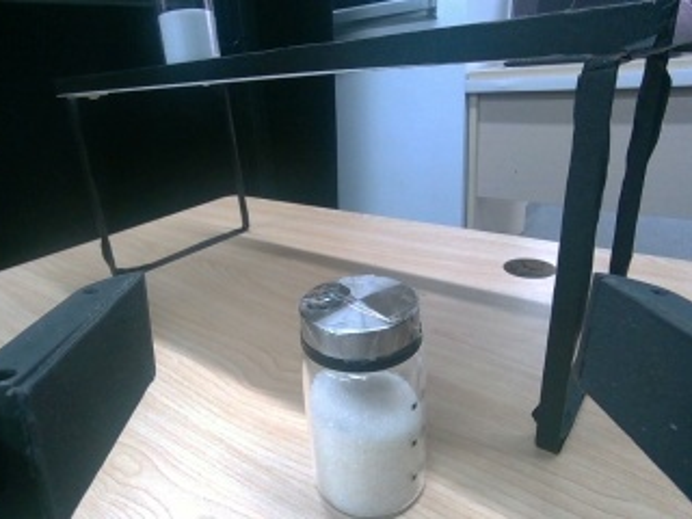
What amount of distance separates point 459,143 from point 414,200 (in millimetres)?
328

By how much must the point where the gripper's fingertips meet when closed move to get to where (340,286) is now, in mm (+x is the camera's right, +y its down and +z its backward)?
(-7, 10, -173)

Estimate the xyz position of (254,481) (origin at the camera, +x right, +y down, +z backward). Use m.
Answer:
(-0.057, 0.138, -0.289)

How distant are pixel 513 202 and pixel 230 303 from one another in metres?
1.82

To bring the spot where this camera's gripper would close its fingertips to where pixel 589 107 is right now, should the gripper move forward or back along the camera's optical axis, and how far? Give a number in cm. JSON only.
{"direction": "forward", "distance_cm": 12.8}

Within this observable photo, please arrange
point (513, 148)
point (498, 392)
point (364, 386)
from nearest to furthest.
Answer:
1. point (364, 386)
2. point (498, 392)
3. point (513, 148)

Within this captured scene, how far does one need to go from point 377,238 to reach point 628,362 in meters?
0.65

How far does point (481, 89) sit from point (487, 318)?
155.9 centimetres

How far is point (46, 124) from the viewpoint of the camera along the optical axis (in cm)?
100.0

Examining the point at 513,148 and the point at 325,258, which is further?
the point at 513,148

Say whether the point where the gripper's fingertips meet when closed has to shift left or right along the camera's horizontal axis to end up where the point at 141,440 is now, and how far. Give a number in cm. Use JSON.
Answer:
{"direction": "left", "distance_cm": 14.9}

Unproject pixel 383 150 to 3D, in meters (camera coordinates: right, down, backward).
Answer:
(0.169, -0.493, -2.137)

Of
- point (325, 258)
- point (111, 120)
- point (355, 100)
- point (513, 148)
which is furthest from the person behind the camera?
point (355, 100)

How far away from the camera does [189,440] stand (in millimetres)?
327

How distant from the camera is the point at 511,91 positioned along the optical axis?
1.76 m

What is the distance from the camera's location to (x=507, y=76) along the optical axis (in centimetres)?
174.2

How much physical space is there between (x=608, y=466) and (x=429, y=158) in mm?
1815

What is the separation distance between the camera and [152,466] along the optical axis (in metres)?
0.30

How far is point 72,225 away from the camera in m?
1.08

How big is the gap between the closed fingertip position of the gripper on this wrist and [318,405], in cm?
16.2

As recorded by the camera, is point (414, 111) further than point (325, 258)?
Yes

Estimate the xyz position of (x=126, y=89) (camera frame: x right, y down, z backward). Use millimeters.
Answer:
(-229, -177, -477)

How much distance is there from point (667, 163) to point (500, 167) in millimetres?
538

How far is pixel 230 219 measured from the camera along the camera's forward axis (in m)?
0.89

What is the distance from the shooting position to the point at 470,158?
1919 millimetres

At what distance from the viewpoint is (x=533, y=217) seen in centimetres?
224.5

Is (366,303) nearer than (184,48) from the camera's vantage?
Yes
